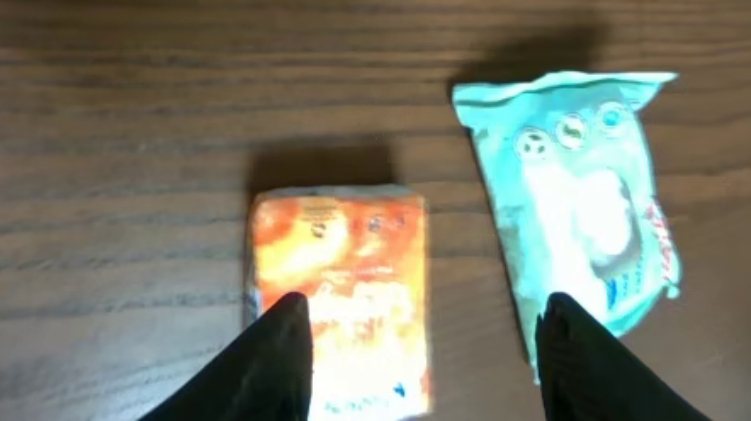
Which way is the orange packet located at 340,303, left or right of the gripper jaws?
Left, as far as I can tell.
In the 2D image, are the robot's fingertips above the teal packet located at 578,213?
No.
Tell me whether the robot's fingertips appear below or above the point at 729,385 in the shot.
In the shot, the robot's fingertips are above the point at 729,385.
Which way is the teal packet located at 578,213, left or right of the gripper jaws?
Right, as far as I can tell.
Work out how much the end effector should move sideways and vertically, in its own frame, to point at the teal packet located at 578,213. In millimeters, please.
The gripper should go 57 millimeters right and 42 millimeters down.
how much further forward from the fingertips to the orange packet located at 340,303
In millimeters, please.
Approx. 52 millimeters.
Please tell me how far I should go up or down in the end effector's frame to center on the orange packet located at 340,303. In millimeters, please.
Move the gripper 45 millimeters down.
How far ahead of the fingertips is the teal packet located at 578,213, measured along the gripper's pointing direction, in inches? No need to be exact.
4 inches forward.
